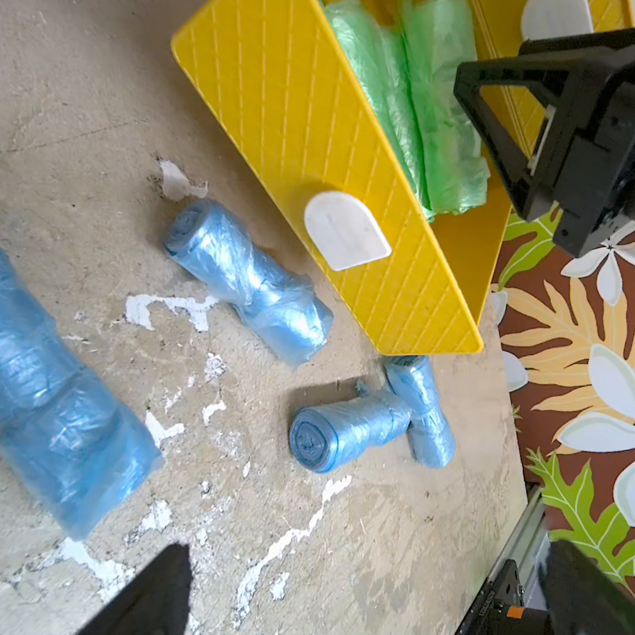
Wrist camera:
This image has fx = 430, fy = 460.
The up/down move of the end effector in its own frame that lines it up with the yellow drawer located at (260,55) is 9.8 cm up.
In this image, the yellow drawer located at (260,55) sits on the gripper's left.
